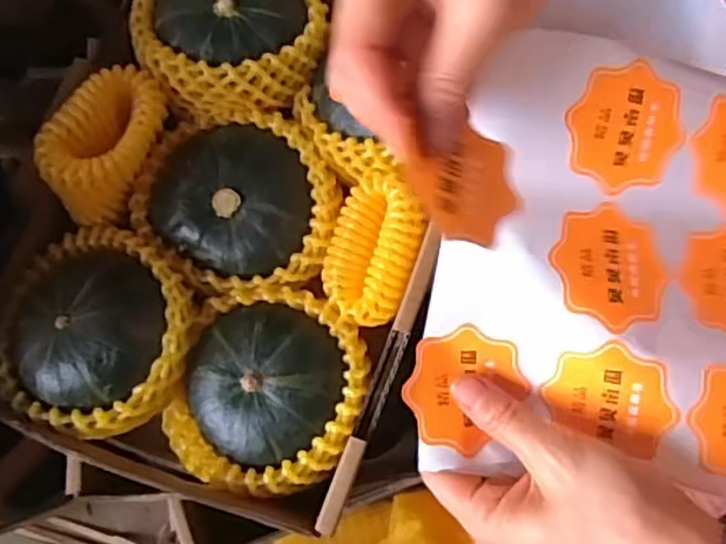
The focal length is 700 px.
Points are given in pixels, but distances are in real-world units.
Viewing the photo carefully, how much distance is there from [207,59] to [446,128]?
194mm

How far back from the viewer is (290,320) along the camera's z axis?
38.3cm

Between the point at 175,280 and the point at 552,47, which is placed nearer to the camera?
the point at 552,47

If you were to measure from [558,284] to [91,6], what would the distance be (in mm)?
390

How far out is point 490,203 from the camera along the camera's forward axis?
25.9 centimetres

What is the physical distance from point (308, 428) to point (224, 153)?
0.511 ft

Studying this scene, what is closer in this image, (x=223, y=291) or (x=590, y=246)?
(x=590, y=246)

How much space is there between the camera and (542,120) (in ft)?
1.026

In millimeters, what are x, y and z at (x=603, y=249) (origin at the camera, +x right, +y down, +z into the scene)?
(111, -10, 319)

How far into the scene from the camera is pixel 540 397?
0.326 m

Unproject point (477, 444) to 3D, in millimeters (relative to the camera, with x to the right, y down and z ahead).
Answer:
(54, 81, 325)

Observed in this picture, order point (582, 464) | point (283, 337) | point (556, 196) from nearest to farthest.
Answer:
1. point (582, 464)
2. point (556, 196)
3. point (283, 337)

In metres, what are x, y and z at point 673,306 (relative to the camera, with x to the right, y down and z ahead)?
(0.144, 0.016, 0.317)

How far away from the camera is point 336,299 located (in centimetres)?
38.1

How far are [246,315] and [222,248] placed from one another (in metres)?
0.040

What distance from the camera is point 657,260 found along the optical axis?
32.3cm

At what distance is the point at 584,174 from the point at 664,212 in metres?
0.046

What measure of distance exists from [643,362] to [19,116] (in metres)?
0.534

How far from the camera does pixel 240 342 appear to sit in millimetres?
373

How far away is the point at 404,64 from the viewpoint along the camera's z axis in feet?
0.971

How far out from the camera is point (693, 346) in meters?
0.311

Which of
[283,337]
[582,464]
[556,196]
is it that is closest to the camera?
[582,464]
